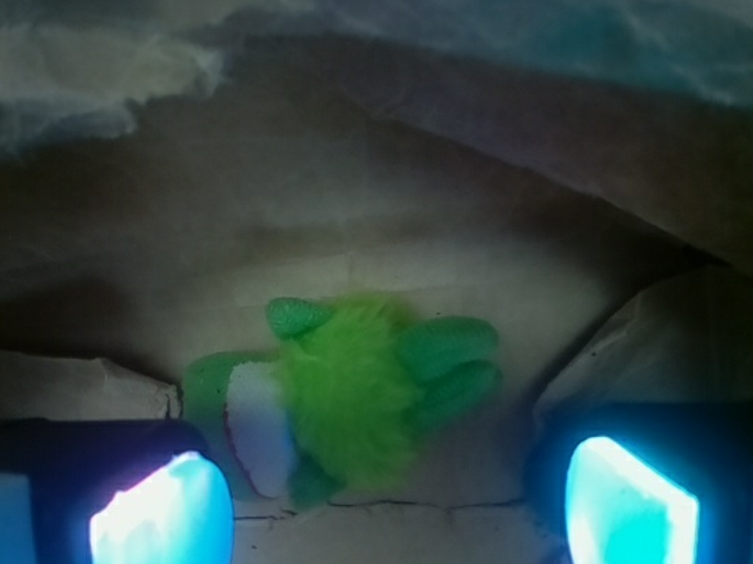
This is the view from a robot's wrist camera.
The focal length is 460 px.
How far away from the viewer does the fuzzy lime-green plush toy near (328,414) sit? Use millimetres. 96 mm.
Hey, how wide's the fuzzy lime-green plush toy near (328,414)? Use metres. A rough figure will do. 0.04 m.
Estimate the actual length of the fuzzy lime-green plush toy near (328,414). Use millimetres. 68 mm.
